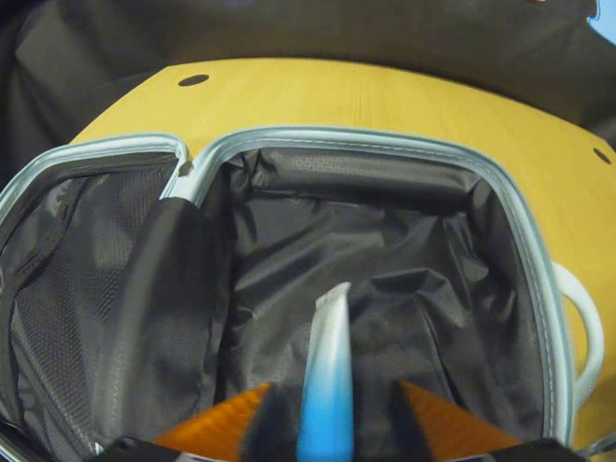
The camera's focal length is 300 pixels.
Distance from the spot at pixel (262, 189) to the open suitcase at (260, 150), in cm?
3.9
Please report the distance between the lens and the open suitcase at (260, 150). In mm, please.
209
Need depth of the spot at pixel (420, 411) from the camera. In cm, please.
9.5
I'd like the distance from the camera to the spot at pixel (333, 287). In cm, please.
19.5
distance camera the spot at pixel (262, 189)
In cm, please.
23.6
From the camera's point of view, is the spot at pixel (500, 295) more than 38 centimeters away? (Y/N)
N
